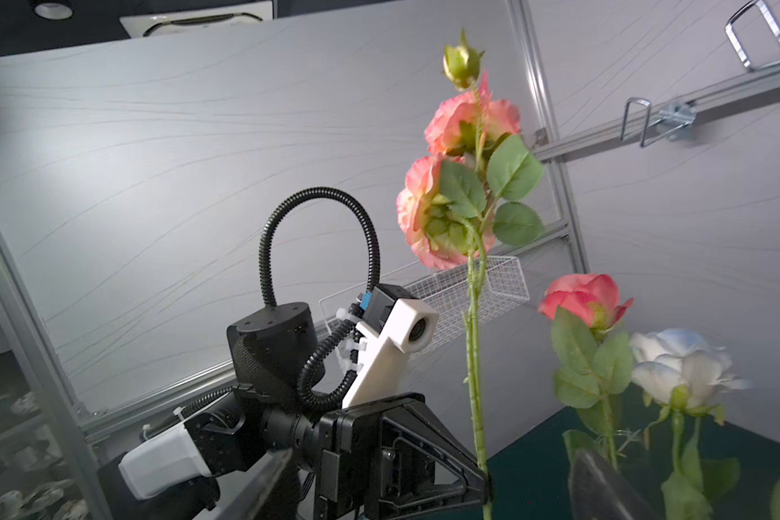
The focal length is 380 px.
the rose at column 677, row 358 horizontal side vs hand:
right
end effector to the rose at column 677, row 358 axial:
16.4 cm
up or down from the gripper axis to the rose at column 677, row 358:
down
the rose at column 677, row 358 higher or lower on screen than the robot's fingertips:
higher
